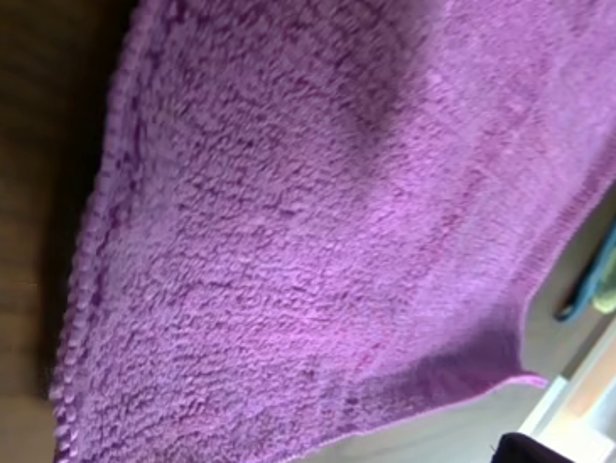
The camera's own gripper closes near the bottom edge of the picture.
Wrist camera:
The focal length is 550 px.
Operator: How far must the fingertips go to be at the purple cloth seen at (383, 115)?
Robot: 8.0 centimeters
